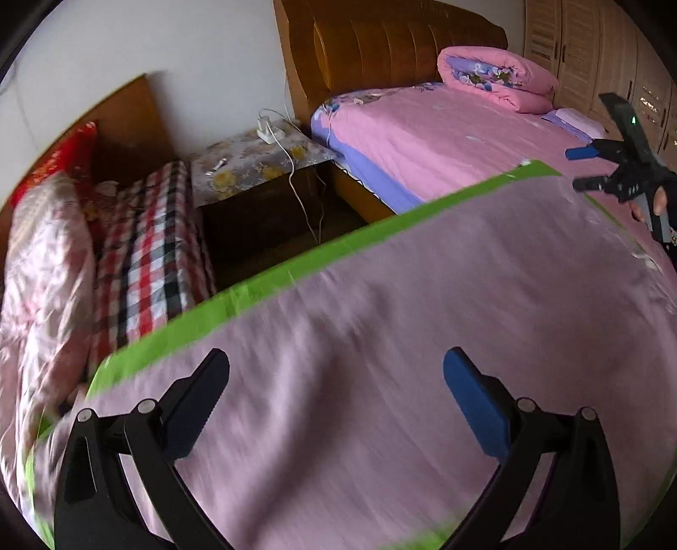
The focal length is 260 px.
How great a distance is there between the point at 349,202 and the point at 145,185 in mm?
894

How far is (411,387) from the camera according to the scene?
167mm

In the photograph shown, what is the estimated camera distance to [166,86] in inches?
27.24

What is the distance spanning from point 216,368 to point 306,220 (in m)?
1.076

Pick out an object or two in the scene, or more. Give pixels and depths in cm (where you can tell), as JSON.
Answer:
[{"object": "mauve pants", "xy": [381, 322], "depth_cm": 20.1}, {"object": "nightstand", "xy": [254, 161], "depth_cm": 82.7}, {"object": "pink bed", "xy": [457, 136], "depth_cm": 62.7}, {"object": "hanging white cable", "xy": [291, 175]}, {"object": "rolled pink quilt", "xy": [495, 76]}, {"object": "plaid-covered bed", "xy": [144, 250], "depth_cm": 57.6}]

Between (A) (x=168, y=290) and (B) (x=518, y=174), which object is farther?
(A) (x=168, y=290)

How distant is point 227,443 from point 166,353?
10.4cm

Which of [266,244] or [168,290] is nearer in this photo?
[168,290]

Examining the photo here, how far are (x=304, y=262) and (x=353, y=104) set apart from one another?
0.869m

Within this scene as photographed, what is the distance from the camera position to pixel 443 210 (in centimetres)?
27.1

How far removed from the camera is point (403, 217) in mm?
274

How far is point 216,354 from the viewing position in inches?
3.85

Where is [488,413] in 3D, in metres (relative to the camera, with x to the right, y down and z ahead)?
(0.049, 0.044, 0.066)

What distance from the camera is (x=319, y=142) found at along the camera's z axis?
3.260 feet

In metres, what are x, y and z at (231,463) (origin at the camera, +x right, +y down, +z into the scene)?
(-0.076, 0.133, 0.140)

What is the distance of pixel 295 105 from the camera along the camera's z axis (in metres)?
1.036

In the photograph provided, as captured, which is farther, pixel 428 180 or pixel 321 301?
pixel 428 180

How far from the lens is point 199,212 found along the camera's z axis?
0.829 metres
